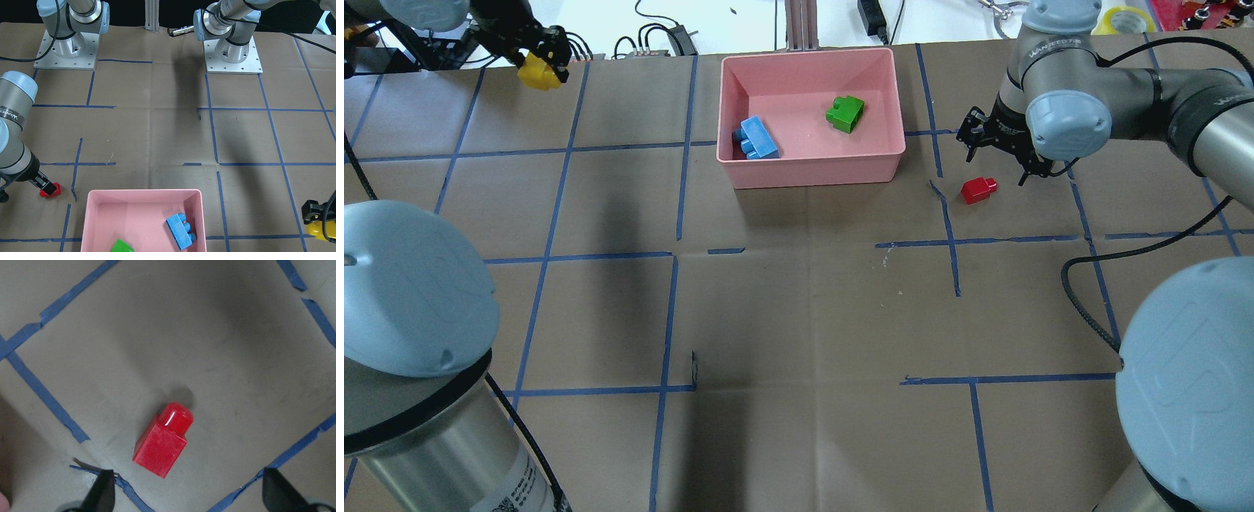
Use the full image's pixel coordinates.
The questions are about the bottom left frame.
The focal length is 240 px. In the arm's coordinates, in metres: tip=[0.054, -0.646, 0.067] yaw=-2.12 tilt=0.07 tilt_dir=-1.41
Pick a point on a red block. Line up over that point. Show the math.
Red block: pixel (163, 443)
Going straight down, the gripper lands at: (181, 453)
Gap right in the picture ≈ -0.015 m
Gap up in the picture ≈ 0.009 m
Picture right, in the arm's axes = (cos(yaw), sin(yaw)) = (cos(-2.12), sin(-2.12)) = (-0.522, -0.853)
Picture up, in the arm's axes = (-sin(yaw), cos(yaw)) = (0.853, -0.522)
Move = gap right * picture right + gap up * picture up = -0.015 * (-0.522, -0.853) + 0.009 * (0.853, -0.522) = (0.016, 0.008) m
Goal = tip + move = (0.054, -0.646) + (0.016, 0.008) = (0.070, -0.638) m
Distance to move = sqrt(0.016^2 + 0.008^2) = 0.018 m
Lined up before the move (within 0.02 m)? 0.018 < 0.02, so yes
